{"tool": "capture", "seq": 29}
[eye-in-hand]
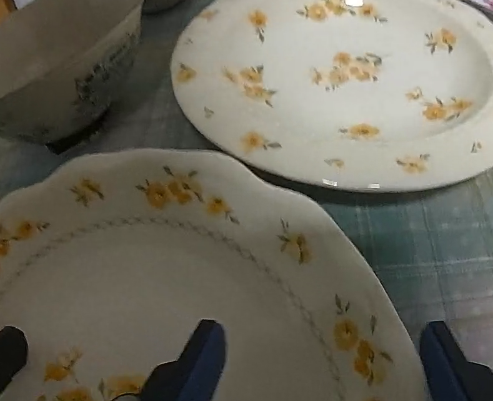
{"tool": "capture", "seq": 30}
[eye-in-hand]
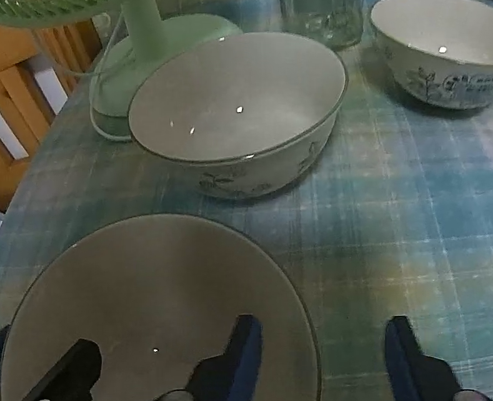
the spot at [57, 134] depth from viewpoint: 34.9 cm
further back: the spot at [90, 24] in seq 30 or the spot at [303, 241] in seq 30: The spot at [90, 24] in seq 30
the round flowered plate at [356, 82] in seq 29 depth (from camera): 21.2 cm
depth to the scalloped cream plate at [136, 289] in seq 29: 15.1 cm
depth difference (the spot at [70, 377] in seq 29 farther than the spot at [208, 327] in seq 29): 3.1 cm
